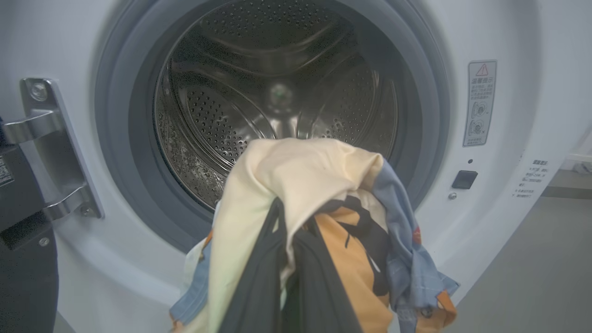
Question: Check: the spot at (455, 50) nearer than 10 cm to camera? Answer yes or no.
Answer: No.

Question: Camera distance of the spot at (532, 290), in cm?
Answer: 64.2 cm.

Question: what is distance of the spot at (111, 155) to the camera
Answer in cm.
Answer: 18.6 cm.

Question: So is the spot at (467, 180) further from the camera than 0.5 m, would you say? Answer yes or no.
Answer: No.

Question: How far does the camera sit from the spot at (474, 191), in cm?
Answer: 23.7 cm.

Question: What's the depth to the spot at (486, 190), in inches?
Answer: 9.1 in.

